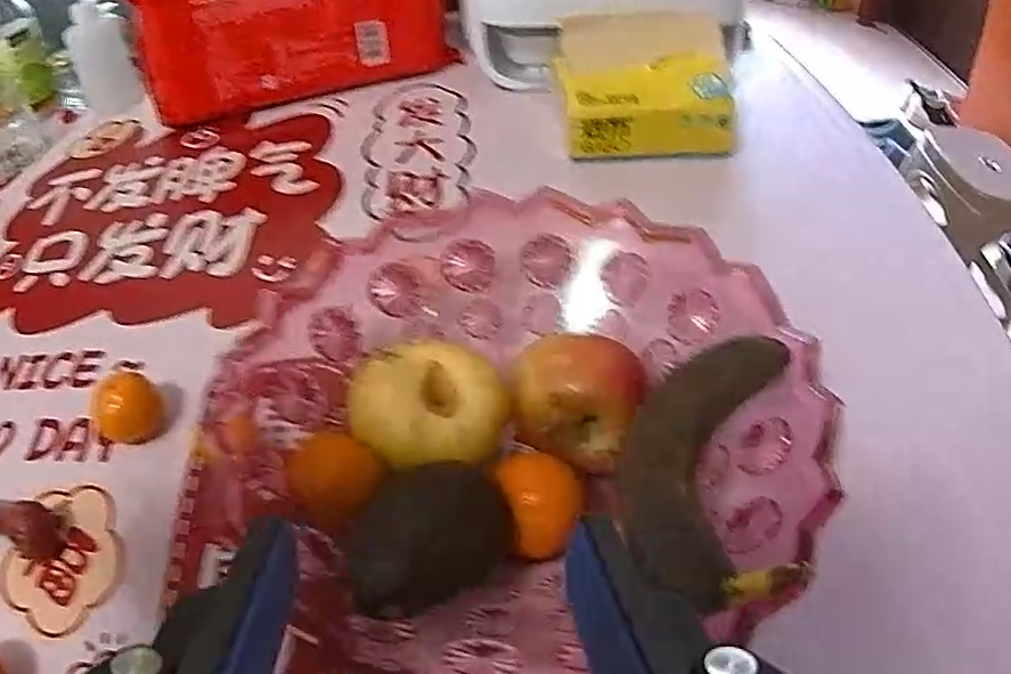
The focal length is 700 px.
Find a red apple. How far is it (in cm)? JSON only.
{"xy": [576, 389], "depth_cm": 29.1}
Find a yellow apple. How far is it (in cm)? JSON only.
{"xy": [424, 399], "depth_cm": 30.1}
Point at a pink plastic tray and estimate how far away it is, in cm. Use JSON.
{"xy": [494, 276], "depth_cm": 37.9}
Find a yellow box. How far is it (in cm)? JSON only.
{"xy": [645, 86], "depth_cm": 47.9}
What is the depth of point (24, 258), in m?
0.509
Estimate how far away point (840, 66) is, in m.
2.113
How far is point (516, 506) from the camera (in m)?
0.278
